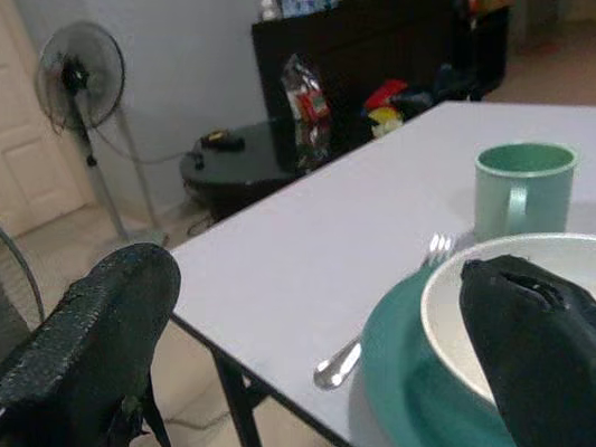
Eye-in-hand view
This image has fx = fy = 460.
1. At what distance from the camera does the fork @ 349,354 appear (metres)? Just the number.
0.328
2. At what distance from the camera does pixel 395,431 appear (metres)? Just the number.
0.235
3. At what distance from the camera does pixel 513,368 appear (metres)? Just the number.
0.080
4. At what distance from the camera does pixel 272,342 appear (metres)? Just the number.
0.357
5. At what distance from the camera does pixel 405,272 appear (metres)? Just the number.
0.403
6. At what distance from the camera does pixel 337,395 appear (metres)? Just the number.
0.298
